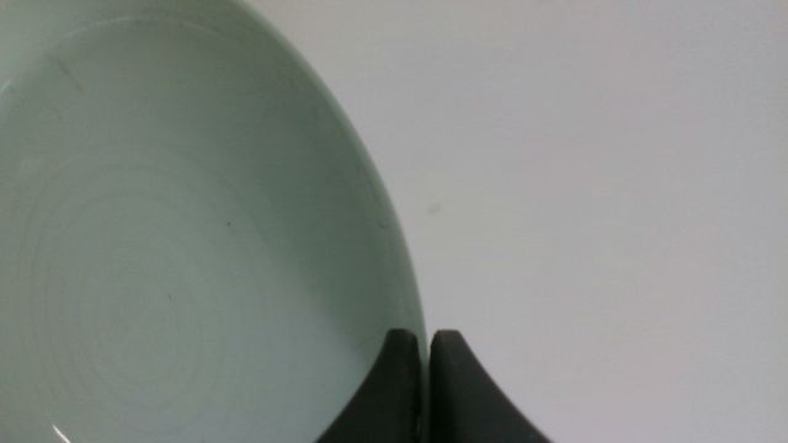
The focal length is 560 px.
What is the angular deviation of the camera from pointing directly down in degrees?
~17 deg.
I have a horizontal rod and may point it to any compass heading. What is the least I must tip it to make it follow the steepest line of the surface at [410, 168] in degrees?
~0 deg.
